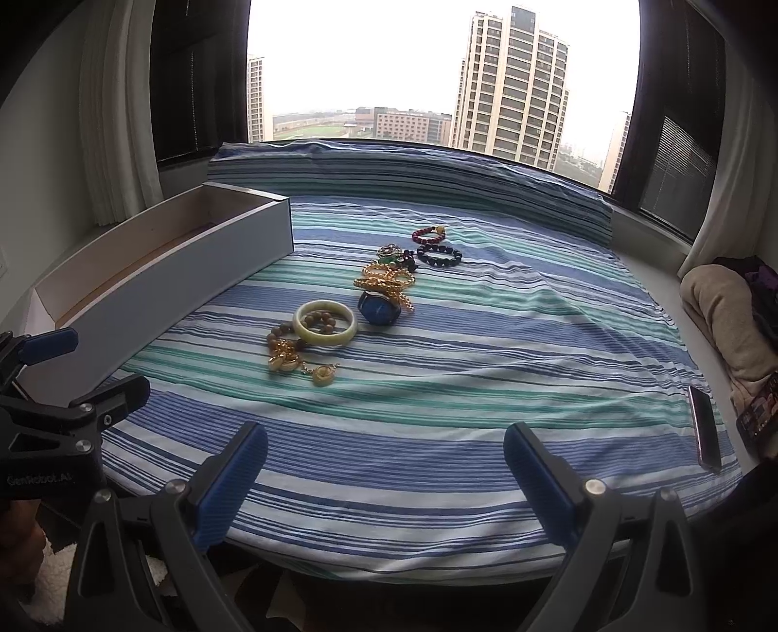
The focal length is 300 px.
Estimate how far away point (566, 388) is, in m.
0.309
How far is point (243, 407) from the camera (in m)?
0.269
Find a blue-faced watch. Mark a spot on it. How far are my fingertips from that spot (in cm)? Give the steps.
Where the fingertips would meet: pixel (387, 417), depth ≈ 12.9 cm
Blue-faced watch: pixel (379, 307), depth ≈ 35.4 cm
Forward = object depth - fingertip depth = 35.4 - 12.9 = 22.5 cm
Right of the fingertips ≈ -0.8 cm
Down from the fingertips ≈ -6.9 cm
Total distance = √(forward² + right² + down²) = √(22.5² + (-0.8)² + (-6.9)²) = 23.5 cm
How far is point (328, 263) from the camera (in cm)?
46.4
